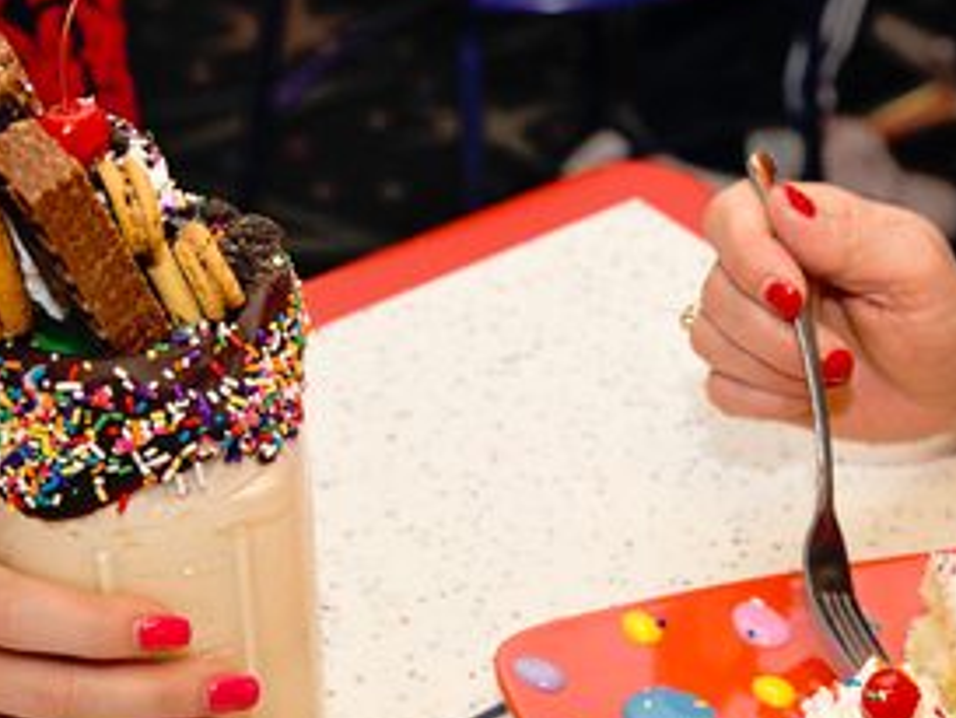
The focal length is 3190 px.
I'm trying to figure out if the metal fork or the chocolate dipped rim is closer to the camera. Which?
chocolate dipped rim
Estimate how far from the lens the surface at (470, 499) is. Measure in millimeters. Number only.
1142
What distance is there between the surface at (446, 288) and the metal fork at pixel (821, 530) in millimeters? Number only.
246
Depth reading at the surface at (534, 586) in millimeters? Number only.
1099
Give the 3D distance separating the surface at (22, 460) and the chocolate dipped rim at pixel (131, 404). Measure in millimeters. Number only.
39
So how much further back is the surface at (446, 288) than the surface at (22, 460), then in millimeters? Number only.
351
What distance separates the surface at (534, 586) from the surface at (470, 499) in millimeters? Number only.
57
